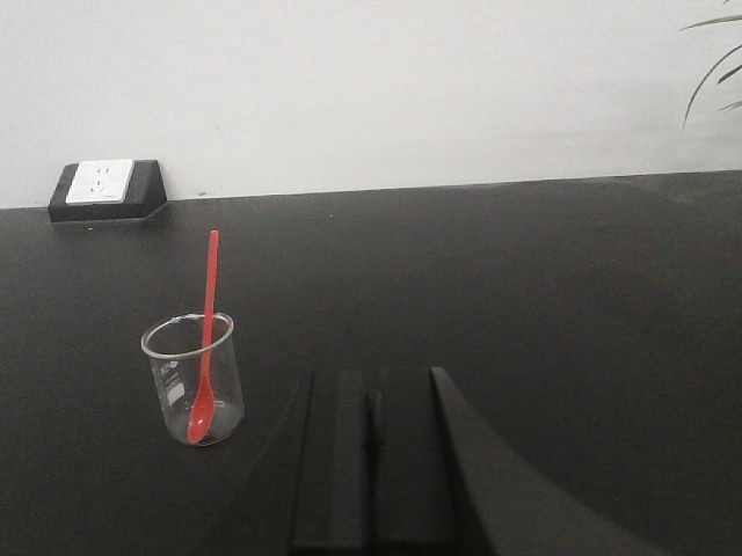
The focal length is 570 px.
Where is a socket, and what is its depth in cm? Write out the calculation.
Location: (107, 190)
Opposite edges: (71, 183), (129, 180)
Size in pixels = √((129 - 71)² + (183 - 180)²) = 58 px
Real size ≈ 8.6 cm
Depth = focal length · real size / size in pixels = 570 · 8.6 / 58 = 84.5 cm
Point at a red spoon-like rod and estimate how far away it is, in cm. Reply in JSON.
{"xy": [208, 330], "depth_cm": 39.0}
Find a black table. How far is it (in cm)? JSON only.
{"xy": [521, 301], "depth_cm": 53.4}
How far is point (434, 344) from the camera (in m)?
0.470
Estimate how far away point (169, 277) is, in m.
0.634
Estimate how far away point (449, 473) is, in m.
0.087
